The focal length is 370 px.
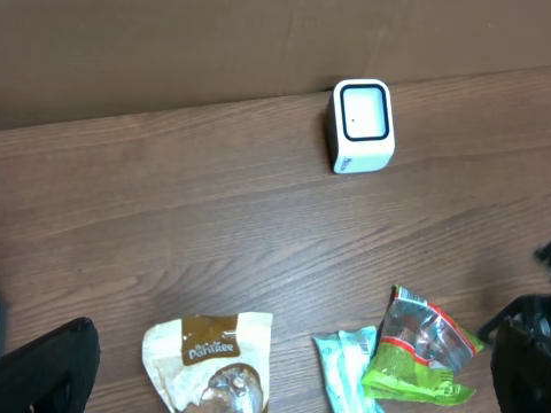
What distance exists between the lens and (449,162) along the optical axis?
0.630 meters

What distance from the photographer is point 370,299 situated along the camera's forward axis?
0.530 metres

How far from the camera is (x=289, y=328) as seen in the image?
1.655 ft

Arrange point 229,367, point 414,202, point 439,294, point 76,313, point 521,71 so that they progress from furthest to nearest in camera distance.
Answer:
point 521,71, point 414,202, point 439,294, point 76,313, point 229,367

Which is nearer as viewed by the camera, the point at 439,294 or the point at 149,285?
the point at 149,285

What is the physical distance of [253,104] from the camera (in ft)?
2.050

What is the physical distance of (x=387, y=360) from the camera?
472 mm

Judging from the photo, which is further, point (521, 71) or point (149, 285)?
point (521, 71)

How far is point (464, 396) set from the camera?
0.474m

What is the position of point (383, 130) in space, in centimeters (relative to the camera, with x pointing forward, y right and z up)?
(55.2, 16.2, 11.4)

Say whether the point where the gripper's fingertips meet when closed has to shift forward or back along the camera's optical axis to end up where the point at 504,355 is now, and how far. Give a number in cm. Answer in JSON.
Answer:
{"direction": "back", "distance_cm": 1.8}

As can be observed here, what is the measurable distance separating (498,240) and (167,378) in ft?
1.744

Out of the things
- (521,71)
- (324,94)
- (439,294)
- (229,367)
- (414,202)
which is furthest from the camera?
(521,71)

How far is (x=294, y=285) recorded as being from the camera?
52.6 cm

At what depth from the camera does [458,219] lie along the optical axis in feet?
1.941

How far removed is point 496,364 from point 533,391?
0.041 feet

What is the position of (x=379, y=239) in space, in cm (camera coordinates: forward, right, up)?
(56.5, 15.9, -5.0)

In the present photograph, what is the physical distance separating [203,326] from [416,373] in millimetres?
275

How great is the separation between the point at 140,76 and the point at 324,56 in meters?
0.274

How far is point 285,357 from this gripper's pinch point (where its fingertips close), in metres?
0.429

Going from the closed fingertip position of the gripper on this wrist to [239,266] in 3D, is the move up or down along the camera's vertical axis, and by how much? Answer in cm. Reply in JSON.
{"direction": "down", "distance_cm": 5.1}

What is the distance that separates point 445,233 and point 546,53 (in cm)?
43.6

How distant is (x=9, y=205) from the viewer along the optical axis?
523 mm

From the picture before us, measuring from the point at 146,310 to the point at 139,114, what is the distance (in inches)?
11.91

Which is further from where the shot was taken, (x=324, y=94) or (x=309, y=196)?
(x=324, y=94)

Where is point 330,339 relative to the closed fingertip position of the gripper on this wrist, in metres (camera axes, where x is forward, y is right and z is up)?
(0.407, 0.071, -0.146)

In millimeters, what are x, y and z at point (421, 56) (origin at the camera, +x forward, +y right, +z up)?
(624, 250, 256)
